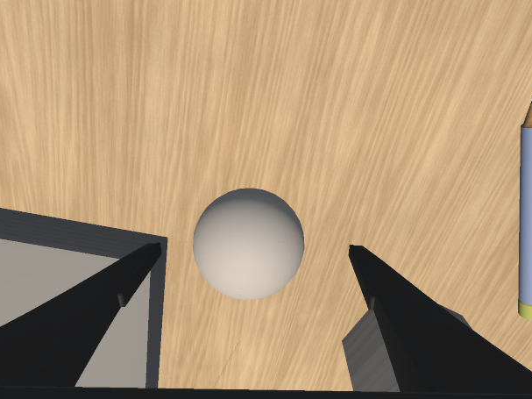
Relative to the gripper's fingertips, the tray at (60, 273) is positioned 89 millimeters to the left, 21 millimeters down and 14 millimeters forward.
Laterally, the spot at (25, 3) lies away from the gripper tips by 72 millimeters to the left.
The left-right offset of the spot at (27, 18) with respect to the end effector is 73 millimeters to the left.
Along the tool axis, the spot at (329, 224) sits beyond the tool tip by 18 millimeters.
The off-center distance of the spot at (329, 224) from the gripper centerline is 31 millimeters to the right.
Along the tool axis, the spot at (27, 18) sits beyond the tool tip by 14 millimeters.
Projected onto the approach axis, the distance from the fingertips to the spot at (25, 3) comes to 13 millimeters.
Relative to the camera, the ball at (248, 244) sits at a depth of 94 millimeters.
